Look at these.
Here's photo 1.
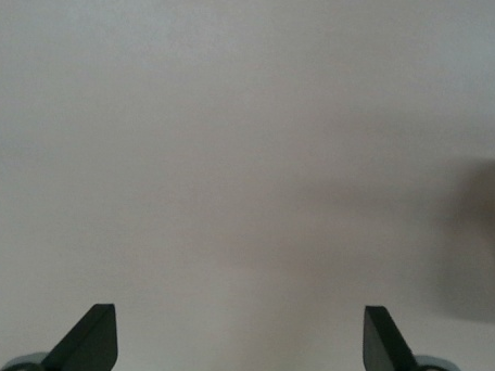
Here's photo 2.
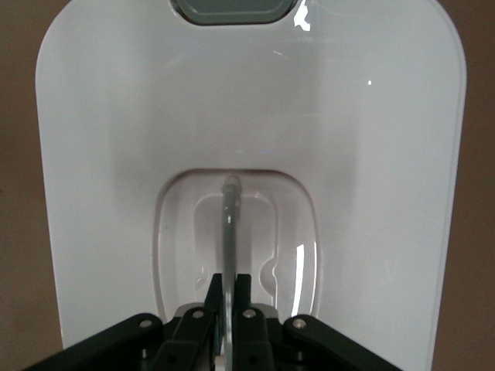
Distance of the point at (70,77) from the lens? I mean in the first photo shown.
Its depth is about 58.8cm.
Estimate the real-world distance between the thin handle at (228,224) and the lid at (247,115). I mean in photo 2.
It's about 5.9cm.
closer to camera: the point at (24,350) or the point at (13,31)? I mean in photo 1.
The point at (13,31) is closer.
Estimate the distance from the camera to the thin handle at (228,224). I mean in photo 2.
16.4cm or so.
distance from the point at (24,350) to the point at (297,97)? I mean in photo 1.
My estimate is 60.7cm.
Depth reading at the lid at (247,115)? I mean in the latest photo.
Roughly 15.4cm.
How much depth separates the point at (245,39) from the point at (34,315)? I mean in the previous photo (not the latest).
Close to 14.4cm.
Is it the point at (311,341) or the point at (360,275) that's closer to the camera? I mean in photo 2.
Looks like the point at (311,341).
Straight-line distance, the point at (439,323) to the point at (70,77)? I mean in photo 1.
Best guess: 65.5cm.
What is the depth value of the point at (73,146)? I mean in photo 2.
16.6cm from the camera.
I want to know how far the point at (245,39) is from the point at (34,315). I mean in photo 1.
Best guess: 54.8cm.
